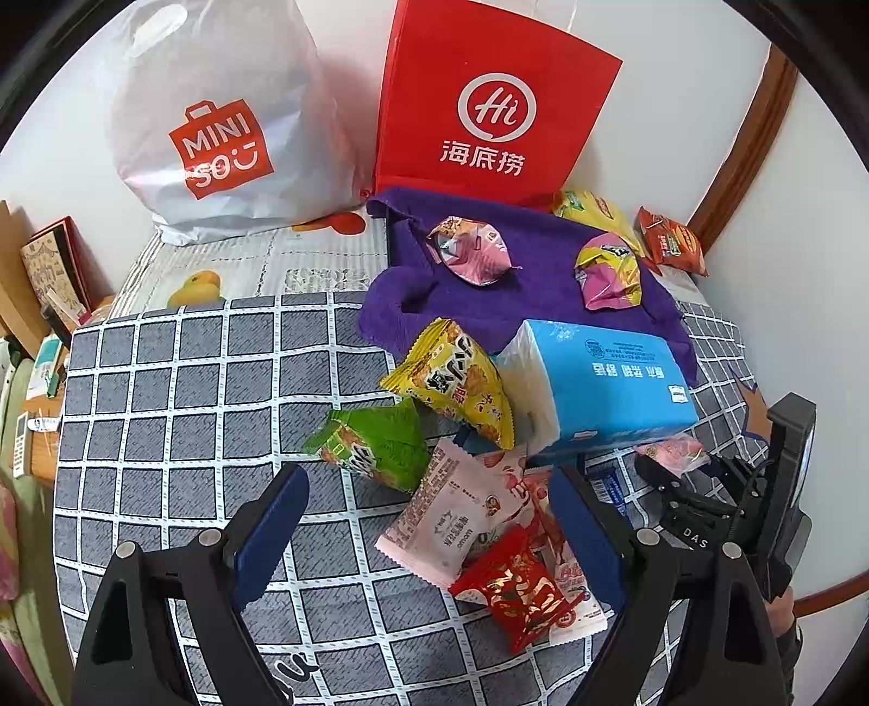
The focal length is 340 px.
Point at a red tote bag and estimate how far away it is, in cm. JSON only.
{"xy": [489, 103], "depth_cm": 25.2}
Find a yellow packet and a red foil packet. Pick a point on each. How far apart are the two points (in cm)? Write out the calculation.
Yellow packet: pixel (451, 380), depth ~ 19.4 cm
Red foil packet: pixel (516, 585), depth ~ 14.9 cm
Difference in the image plane ~ 11.4 cm
Depth difference = 19.4 - 14.9 = 4.5 cm
Straight-line distance = sqrt(difference in the image plane**2 + depth difference**2) = sqrt(11.4**2 + 4.5**2) = 12.3 cm
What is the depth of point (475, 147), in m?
0.298
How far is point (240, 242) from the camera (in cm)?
29.3
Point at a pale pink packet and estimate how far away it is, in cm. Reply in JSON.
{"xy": [435, 521], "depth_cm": 15.8}
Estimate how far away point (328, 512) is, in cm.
18.0
